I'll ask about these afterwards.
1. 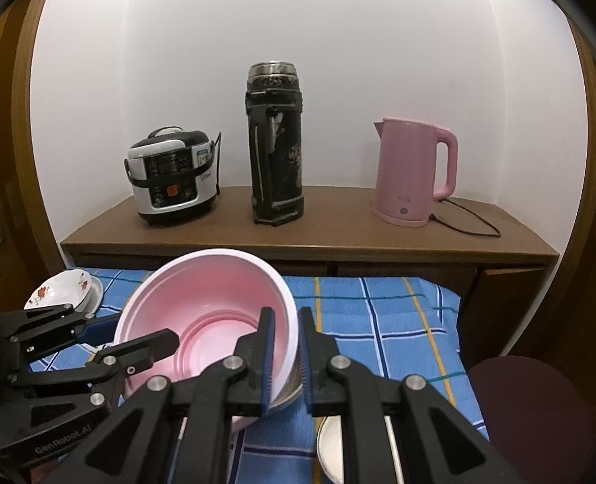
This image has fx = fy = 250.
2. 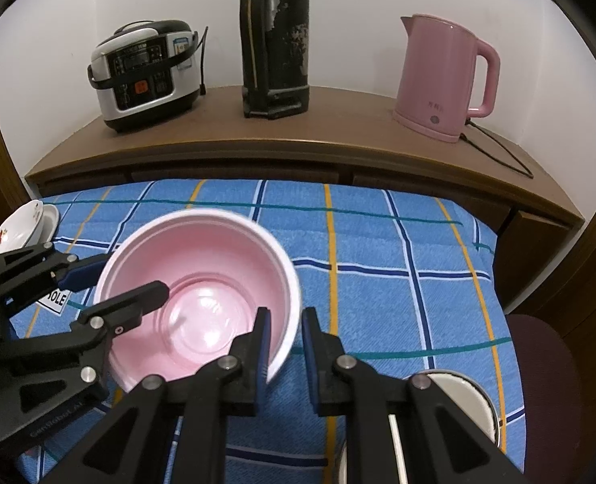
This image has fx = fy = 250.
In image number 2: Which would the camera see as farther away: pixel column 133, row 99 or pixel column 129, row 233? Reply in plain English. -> Of the two, pixel column 133, row 99 and pixel column 129, row 233, the farther is pixel column 133, row 99.
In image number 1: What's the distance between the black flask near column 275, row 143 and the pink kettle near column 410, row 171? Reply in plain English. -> The real-world distance between the black flask near column 275, row 143 and the pink kettle near column 410, row 171 is approximately 286 millimetres.
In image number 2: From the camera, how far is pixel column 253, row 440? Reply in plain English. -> Measured from the camera, pixel column 253, row 440 is 118 millimetres away.
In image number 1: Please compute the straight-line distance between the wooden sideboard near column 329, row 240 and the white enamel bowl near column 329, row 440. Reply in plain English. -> The distance of the wooden sideboard near column 329, row 240 from the white enamel bowl near column 329, row 440 is about 342 millimetres.
